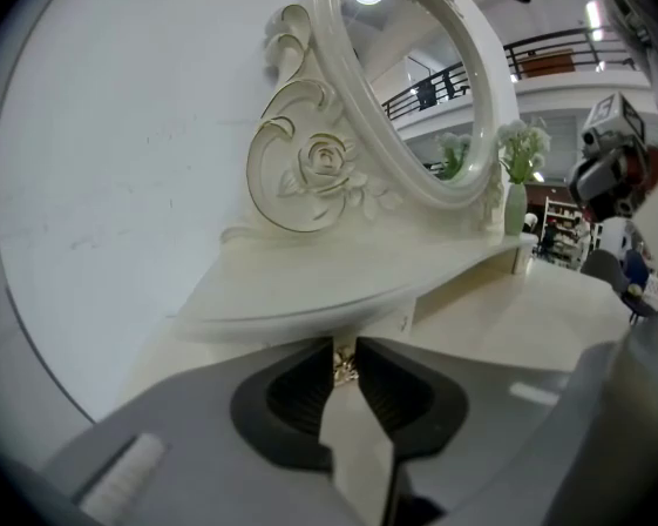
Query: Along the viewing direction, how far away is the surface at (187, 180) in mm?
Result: About 177 millimeters from the camera.
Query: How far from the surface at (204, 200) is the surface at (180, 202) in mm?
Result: Somewhere around 34 millimeters.
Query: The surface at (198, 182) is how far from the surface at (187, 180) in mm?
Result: Roughly 17 millimeters.
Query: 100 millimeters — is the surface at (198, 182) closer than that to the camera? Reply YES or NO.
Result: NO
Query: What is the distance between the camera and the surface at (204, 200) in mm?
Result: Somewhere near 193 millimeters.
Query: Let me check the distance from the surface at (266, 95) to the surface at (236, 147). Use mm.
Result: Approximately 80 millimeters.
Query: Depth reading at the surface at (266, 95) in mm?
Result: The surface at (266, 95) sits about 166 millimeters away.
